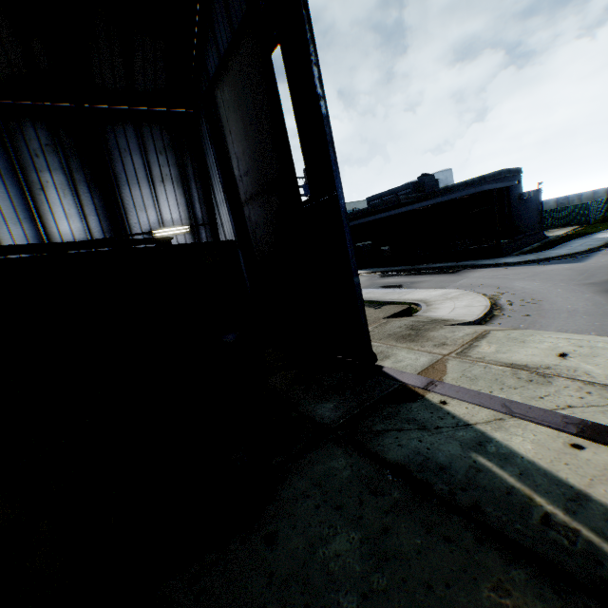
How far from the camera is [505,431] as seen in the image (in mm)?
5352

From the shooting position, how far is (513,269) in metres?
20.8

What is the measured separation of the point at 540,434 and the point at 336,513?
366 cm

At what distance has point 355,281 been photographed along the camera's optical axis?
27.5 feet

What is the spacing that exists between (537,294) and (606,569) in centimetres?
1432

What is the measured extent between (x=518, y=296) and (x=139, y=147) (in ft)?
61.4

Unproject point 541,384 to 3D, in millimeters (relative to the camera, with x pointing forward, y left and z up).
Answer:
(6453, -5052, -1704)

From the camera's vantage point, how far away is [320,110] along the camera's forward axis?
759 centimetres

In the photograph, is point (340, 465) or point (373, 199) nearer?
point (340, 465)

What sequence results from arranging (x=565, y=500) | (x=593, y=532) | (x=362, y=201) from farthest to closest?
(x=362, y=201), (x=565, y=500), (x=593, y=532)

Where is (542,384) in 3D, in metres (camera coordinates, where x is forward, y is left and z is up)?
(6.45, -5.07, -1.70)

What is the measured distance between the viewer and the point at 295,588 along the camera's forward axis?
11.9ft

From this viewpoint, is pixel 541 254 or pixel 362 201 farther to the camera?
pixel 362 201

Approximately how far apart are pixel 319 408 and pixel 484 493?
384cm

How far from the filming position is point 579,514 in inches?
147

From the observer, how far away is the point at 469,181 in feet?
94.9

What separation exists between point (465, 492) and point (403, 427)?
174 cm

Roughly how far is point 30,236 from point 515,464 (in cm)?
1636

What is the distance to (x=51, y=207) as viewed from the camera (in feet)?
39.1

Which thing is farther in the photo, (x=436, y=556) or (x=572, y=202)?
(x=572, y=202)

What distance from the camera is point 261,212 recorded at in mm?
11305

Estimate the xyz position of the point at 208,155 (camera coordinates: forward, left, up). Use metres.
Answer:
(13.77, 4.32, 6.73)

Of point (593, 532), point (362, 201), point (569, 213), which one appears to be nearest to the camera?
point (593, 532)
